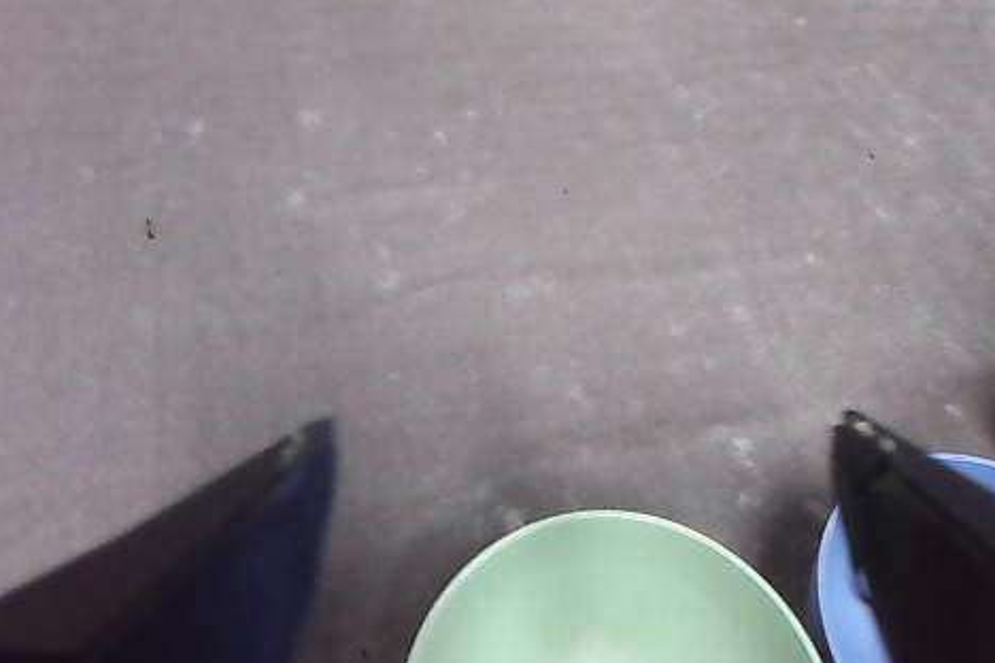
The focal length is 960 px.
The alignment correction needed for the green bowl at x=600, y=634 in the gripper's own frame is 0.2 in to the right and 8.3 in down.
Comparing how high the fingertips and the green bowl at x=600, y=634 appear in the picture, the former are higher.
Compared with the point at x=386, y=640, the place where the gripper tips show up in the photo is higher.
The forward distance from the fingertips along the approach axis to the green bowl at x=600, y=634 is 7.8 in.
